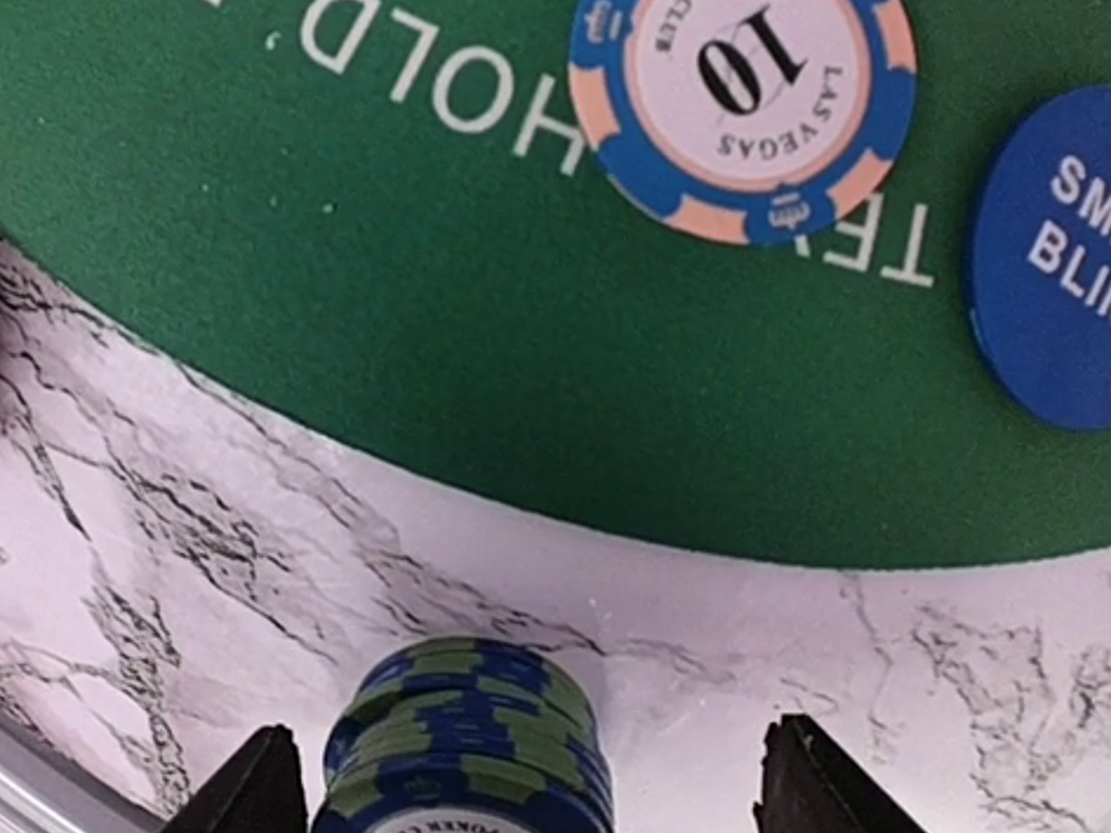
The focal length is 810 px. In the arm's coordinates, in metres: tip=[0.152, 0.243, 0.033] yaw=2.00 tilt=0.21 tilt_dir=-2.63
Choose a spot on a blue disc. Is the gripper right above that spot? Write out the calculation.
Blue disc: at (1093, 276)
Going straight down, the gripper lands at: (536, 769)
Error right in the picture ≈ 0.077 m
Error up in the picture ≈ 0.060 m
Picture right, in the arm's axes = (cos(yaw), sin(yaw)) = (cos(2.00), sin(2.00)) = (-0.416, 0.909)
Picture up, in the arm's axes = (-sin(yaw), cos(yaw)) = (-0.909, -0.416)
Move = error right × picture right + error up × picture up = 0.077 × (-0.416, 0.909) + 0.060 × (-0.909, -0.416) = (-0.087, 0.045) m
Goal = tip + move = (0.152, 0.243) + (-0.087, 0.045) = (0.065, 0.288) m
Length of the move = √((-0.087)² + 0.045²) = 0.098 m
Lined up (within 0.02 m)? 0.098 ≥ 0.02, so no
